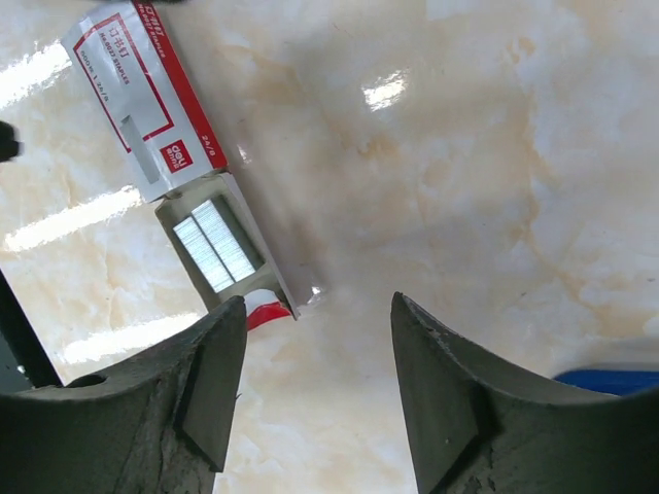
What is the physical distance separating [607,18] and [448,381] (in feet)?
0.417

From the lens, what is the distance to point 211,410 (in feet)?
0.329

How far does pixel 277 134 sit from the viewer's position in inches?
6.31

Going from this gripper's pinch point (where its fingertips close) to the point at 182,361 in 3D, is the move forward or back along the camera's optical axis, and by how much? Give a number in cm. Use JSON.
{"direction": "back", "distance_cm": 6.4}

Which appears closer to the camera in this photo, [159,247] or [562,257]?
[562,257]

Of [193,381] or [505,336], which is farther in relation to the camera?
[505,336]

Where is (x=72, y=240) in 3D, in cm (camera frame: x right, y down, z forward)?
(-12.6, -0.5, 19.7)

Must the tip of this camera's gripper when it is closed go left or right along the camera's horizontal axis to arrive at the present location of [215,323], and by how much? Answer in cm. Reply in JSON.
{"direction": "left", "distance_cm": 2.7}

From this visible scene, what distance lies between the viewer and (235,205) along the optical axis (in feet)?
0.556

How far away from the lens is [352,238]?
0.166 m

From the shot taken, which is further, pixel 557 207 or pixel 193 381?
pixel 557 207

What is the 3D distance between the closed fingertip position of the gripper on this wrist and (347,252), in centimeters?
2.9

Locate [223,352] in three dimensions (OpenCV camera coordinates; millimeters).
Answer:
(-29, 28, 112)

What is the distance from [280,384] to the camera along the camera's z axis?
0.195 metres

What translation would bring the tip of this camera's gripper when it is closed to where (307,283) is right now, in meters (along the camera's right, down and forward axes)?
(-0.006, -0.006, 0.027)

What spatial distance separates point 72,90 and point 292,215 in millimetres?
111

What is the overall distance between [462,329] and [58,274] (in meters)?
0.200

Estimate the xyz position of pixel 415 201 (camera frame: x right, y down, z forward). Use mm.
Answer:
(33, -19, 156)

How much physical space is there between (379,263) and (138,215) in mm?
112

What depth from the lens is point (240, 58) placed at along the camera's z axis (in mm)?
155

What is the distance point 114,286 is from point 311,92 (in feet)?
0.444

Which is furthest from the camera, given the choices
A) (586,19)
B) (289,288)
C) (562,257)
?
(289,288)

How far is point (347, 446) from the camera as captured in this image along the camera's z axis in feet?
0.648

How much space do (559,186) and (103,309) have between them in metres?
0.215

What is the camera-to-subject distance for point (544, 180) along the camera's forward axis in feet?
0.474

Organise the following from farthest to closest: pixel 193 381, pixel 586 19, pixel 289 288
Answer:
pixel 289 288
pixel 586 19
pixel 193 381

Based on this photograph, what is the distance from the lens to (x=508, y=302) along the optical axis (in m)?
0.160
